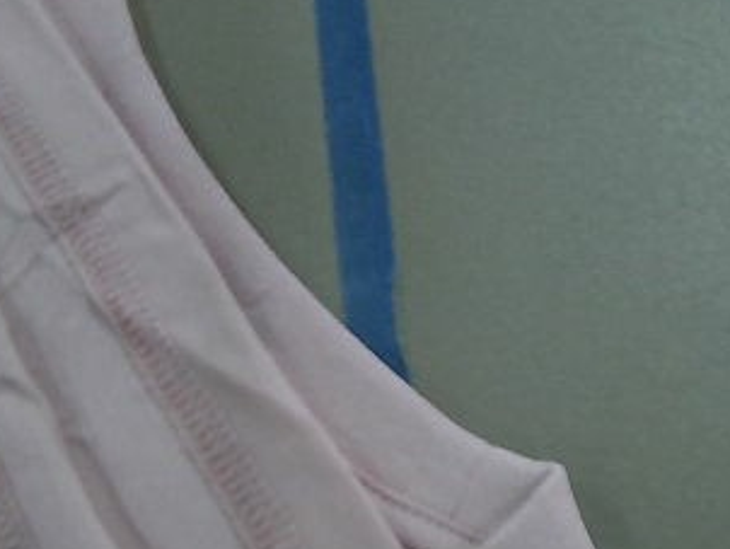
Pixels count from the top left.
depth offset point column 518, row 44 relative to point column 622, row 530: 41mm
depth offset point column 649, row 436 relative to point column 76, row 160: -29mm
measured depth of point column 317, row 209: 205mm
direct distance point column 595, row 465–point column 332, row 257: 59mm
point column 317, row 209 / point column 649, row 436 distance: 72mm
